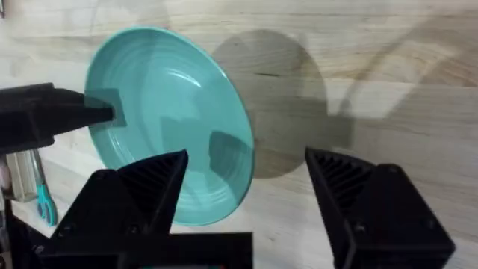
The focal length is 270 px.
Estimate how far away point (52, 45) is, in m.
0.55
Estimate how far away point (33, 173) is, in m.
0.68
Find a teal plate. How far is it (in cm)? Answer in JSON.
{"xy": [157, 78], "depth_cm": 23.5}
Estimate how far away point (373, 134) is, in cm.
27.5
